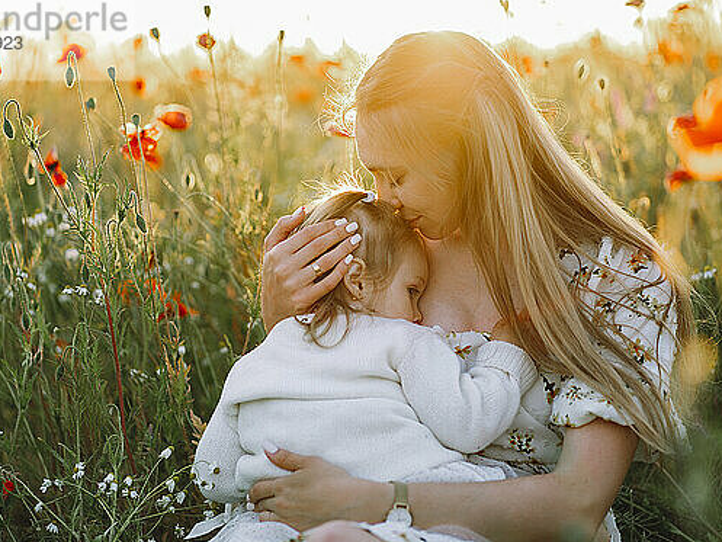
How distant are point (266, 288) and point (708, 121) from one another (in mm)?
837

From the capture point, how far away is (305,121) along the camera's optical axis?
16.4 feet

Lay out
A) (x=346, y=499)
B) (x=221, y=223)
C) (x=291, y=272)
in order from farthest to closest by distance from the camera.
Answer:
(x=221, y=223) → (x=291, y=272) → (x=346, y=499)

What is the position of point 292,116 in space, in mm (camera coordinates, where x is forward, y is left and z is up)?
(5024, 337, 759)

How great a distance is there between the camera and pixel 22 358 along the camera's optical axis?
96.6 inches

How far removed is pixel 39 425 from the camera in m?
2.44

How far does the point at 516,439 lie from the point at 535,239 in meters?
0.33

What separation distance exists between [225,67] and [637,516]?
65.1 inches

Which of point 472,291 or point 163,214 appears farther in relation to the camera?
point 163,214

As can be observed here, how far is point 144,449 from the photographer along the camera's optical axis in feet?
7.48

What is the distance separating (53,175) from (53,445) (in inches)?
24.5

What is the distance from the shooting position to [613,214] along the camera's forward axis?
1781mm

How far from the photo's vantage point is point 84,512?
6.72 feet

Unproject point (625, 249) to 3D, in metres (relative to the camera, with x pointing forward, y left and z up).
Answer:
(1.75, -0.45, 0.04)

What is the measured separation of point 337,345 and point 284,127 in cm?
265

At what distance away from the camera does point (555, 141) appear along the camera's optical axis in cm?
181

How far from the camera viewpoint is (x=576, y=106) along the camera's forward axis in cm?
402

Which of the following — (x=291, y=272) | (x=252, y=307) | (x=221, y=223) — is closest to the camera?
(x=291, y=272)

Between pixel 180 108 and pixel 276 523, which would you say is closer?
pixel 276 523

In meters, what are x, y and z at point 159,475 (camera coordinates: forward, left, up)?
(2.26, 0.45, -0.45)

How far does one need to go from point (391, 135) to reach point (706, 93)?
21.9 inches

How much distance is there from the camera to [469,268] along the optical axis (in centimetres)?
188

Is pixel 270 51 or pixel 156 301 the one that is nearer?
pixel 156 301
